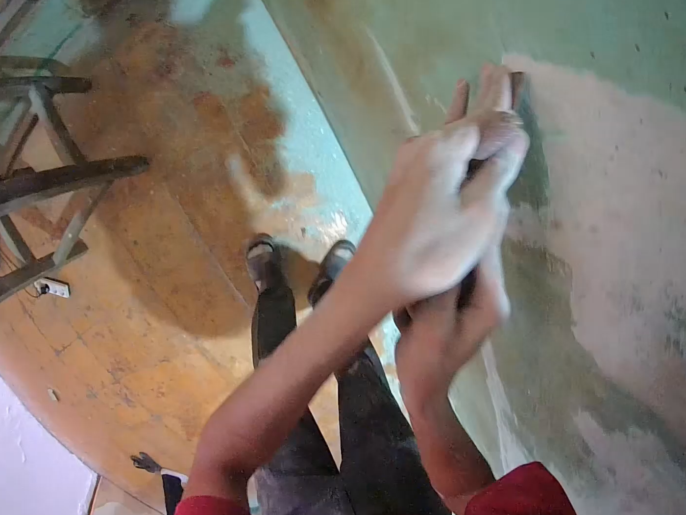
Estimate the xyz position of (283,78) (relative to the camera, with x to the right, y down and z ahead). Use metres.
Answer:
(-0.199, -0.592, 0.856)

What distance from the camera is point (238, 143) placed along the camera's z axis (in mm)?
903

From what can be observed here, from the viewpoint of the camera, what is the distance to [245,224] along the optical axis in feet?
3.24

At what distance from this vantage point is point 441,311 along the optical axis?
6.71 inches

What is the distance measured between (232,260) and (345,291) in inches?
37.43

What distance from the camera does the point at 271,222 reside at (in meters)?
1.02

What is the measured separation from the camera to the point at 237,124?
2.890ft

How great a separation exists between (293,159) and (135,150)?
581 mm

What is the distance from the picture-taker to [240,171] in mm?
940

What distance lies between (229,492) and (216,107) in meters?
1.00

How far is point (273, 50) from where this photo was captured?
31.72 inches

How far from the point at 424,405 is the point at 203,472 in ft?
0.69

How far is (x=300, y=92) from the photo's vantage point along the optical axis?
88.1 cm

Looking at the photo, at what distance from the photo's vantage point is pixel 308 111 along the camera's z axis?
90.9 cm

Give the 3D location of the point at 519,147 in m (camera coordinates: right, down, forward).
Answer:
(0.103, -0.065, 0.146)

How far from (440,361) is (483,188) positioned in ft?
0.34

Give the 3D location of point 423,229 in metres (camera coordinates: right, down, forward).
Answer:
(0.038, -0.013, 0.140)
